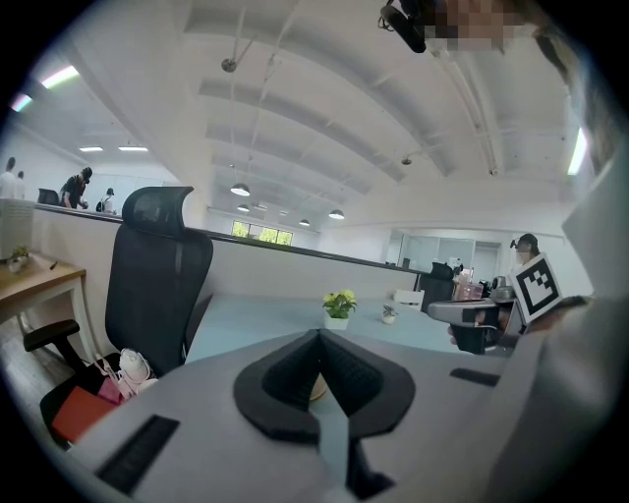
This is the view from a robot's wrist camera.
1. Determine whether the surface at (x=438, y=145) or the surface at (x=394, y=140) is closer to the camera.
The surface at (x=438, y=145)
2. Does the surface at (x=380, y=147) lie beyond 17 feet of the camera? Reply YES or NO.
NO
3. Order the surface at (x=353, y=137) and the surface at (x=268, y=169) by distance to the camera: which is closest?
The surface at (x=353, y=137)
